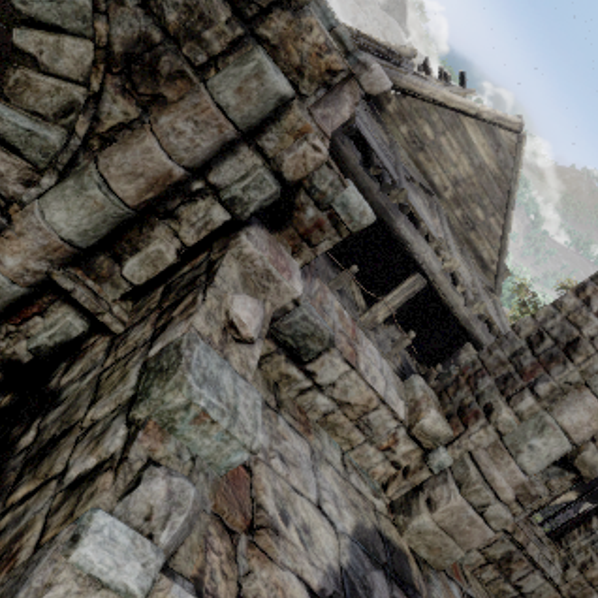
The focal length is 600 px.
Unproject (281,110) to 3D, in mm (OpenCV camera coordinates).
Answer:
(-126, -1507, 4673)

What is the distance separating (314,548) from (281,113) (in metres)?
3.86

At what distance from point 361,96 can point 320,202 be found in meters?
1.17

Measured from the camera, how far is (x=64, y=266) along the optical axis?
505 centimetres

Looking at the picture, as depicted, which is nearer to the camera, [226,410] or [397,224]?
[226,410]

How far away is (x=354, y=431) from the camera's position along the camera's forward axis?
25.9ft

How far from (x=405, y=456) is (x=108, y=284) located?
469 cm

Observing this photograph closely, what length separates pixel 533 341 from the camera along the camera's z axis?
8202 millimetres

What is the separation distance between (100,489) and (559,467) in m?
7.42

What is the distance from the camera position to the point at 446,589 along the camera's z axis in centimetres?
823

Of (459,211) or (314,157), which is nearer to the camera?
(314,157)

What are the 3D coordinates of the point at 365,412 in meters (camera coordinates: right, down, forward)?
(0.89, 1.38, 7.75)

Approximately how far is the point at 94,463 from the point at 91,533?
1.58 metres

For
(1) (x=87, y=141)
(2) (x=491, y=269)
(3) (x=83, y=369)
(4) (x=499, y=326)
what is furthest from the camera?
(2) (x=491, y=269)

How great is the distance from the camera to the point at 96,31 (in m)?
4.22

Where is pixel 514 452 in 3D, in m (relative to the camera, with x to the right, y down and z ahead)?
(2.81, 1.94, 7.75)

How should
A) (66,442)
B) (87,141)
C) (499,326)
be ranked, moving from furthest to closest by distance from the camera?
(499,326) > (87,141) > (66,442)

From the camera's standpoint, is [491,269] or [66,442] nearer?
[66,442]

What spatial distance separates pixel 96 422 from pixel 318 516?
2800 mm

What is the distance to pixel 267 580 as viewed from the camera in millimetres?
4916

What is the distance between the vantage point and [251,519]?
520 cm

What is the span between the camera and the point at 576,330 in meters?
7.82

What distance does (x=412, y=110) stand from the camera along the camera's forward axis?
14.2 m
